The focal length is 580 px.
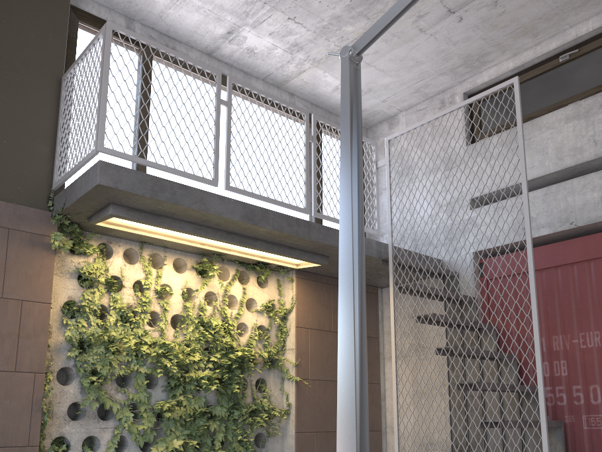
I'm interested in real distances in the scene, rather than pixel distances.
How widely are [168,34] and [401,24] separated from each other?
214 centimetres

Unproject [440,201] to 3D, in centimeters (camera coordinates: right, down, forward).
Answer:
(148, -25, 625)

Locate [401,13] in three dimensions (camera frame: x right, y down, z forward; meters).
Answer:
(0.29, -0.60, 1.76)

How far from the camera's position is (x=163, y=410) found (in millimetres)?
4461

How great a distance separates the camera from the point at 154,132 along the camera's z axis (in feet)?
17.5

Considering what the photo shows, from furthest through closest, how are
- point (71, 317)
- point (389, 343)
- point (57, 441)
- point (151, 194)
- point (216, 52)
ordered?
point (389, 343), point (216, 52), point (71, 317), point (57, 441), point (151, 194)

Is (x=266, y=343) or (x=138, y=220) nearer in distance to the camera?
(x=138, y=220)

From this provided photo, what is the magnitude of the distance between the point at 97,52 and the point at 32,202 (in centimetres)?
117

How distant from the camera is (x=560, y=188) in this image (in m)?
5.27

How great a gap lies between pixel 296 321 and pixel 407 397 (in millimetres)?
1514

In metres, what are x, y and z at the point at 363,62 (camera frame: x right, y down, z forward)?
(0.62, -1.61, 6.08)

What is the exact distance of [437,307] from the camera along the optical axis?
5961 mm

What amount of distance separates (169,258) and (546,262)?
11.1ft

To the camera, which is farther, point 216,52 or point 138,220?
point 216,52

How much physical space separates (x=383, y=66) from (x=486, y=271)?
231cm

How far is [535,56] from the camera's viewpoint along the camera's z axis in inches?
228

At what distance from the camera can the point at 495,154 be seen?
5.87 metres

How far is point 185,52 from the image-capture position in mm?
5762

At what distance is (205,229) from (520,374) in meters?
3.15

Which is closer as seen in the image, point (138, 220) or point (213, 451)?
point (138, 220)

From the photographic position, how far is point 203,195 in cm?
425

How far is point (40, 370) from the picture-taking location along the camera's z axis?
3992 millimetres

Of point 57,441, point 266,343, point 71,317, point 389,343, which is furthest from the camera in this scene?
point 389,343
